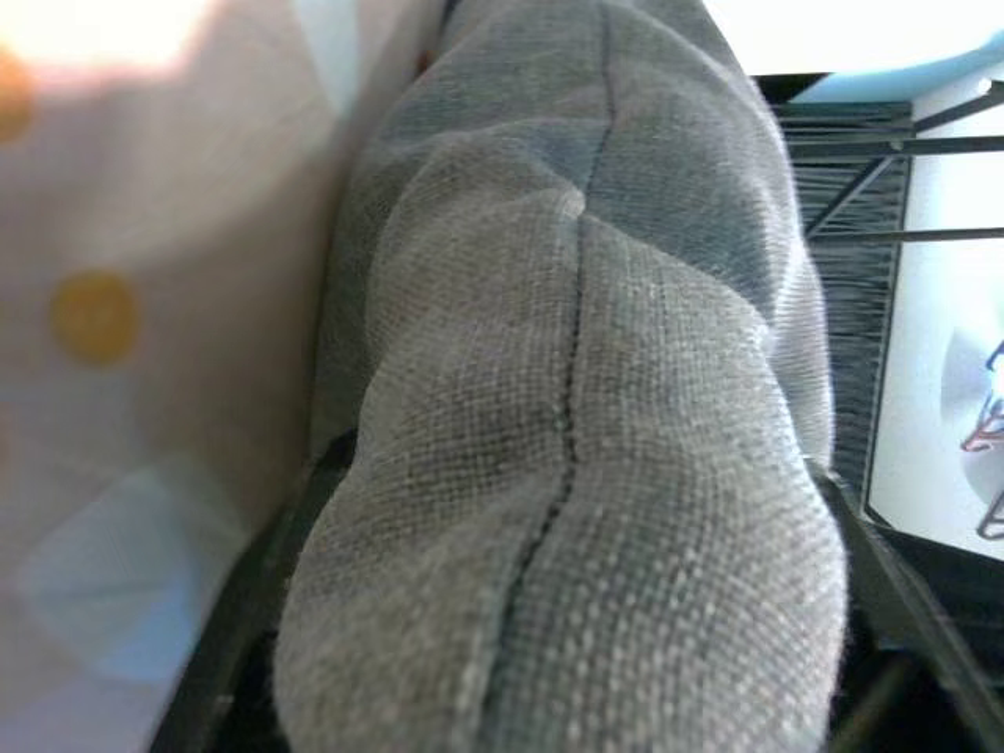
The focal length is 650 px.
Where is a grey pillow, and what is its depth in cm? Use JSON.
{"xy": [581, 392], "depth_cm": 6.0}
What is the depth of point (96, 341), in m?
0.077
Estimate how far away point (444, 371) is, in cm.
6.5
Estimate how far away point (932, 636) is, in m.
0.061
